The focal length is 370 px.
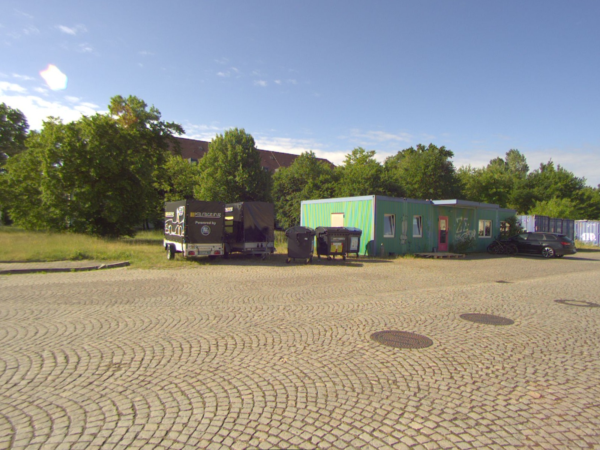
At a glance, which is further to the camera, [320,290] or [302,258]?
[302,258]

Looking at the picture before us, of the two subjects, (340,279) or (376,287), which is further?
(340,279)

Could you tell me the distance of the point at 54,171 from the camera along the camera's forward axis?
27008 millimetres

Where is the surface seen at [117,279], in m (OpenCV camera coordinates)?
(-4.67, 1.35, 9.27)

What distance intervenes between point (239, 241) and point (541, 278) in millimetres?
10817

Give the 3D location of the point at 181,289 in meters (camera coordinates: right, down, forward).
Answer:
(-2.67, 1.39, 8.21)

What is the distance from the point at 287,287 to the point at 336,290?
118 cm

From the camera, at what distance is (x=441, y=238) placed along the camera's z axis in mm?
23066

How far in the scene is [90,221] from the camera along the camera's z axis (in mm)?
30937

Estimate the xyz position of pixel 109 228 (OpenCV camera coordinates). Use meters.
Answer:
(-16.64, 0.26, 31.67)

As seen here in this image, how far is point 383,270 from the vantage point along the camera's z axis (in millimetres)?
12754

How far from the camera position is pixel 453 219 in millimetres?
23313

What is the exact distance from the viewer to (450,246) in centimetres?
2289

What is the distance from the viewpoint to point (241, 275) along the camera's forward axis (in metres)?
10.4

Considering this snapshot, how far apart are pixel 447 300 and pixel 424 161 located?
51.2m

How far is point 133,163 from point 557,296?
28.2 meters

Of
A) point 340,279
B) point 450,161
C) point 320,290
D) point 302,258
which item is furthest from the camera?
point 450,161

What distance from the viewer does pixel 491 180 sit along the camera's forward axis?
66468 millimetres

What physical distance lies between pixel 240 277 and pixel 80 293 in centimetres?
392

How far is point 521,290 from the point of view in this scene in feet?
29.4

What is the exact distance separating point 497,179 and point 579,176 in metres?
22.4

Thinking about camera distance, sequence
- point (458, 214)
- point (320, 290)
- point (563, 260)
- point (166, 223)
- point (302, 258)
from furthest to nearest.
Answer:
1. point (458, 214)
2. point (563, 260)
3. point (166, 223)
4. point (302, 258)
5. point (320, 290)

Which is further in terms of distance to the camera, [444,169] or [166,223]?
[444,169]
